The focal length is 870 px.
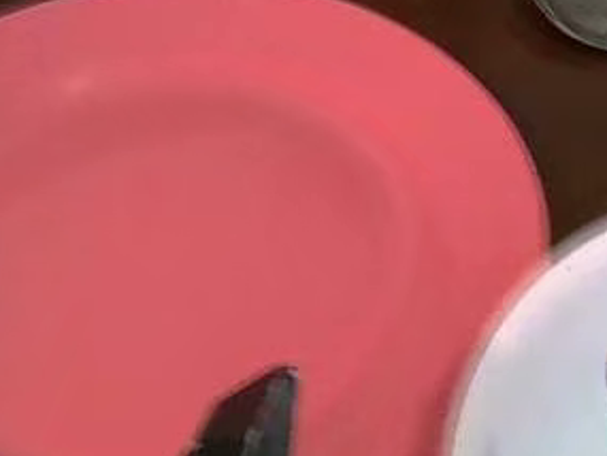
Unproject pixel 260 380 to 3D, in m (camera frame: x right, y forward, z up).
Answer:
(-0.005, 0.098, -0.017)

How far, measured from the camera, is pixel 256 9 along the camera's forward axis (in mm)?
286

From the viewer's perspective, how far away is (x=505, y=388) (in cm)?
16.2

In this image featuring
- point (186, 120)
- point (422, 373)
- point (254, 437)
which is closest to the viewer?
point (254, 437)

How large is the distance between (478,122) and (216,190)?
7.7cm

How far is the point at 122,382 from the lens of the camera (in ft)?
0.696

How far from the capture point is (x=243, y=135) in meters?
0.263

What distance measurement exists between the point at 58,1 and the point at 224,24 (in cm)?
5.6

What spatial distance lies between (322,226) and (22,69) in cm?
11.0

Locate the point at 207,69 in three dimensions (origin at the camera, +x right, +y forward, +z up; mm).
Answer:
(-29, 276, 49)

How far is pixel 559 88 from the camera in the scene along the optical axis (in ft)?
0.906

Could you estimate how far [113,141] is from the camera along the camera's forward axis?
26.6cm

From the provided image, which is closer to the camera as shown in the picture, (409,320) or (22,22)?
(409,320)

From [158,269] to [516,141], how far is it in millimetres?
103

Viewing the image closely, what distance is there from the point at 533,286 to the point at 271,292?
0.077m

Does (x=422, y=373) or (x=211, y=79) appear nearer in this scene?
(x=422, y=373)

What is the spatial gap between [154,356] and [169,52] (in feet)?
0.350

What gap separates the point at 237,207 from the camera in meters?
0.247

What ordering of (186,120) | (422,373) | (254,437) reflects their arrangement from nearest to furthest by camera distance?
(254,437) → (422,373) → (186,120)

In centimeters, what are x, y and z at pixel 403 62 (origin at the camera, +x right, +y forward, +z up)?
(3.0, 26.5, 5.0)

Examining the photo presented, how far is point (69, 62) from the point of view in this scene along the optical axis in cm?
27.9

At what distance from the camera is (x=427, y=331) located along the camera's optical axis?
0.680 ft

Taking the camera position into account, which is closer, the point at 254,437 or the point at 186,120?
the point at 254,437
